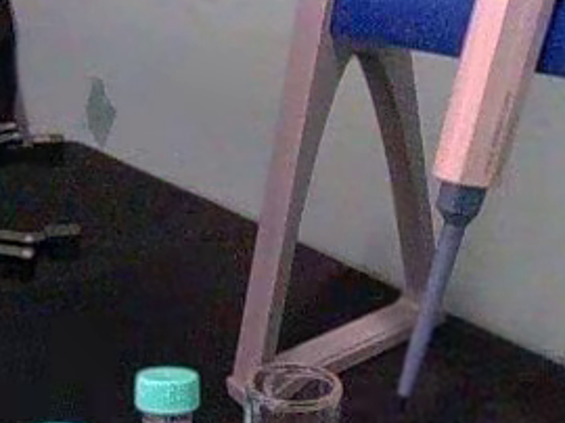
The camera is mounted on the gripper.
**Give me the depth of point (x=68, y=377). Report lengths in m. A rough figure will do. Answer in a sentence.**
Relative to the camera, point (x=68, y=377) sits at a depth of 0.50 m.

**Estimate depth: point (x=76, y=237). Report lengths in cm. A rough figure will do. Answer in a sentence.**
The z-distance from the camera to point (x=76, y=237) is 41 cm.

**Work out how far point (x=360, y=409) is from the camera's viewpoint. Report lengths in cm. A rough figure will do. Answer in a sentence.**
In this image, the depth of point (x=360, y=409) is roughly 46 cm.

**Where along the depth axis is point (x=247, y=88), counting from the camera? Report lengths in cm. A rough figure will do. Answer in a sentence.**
The distance from the camera to point (x=247, y=88) is 69 cm.

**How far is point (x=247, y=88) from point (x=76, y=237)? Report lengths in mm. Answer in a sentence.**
In the real scene, point (x=247, y=88) and point (x=76, y=237) are separated by 312 mm, point to point.

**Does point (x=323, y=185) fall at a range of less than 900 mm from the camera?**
yes

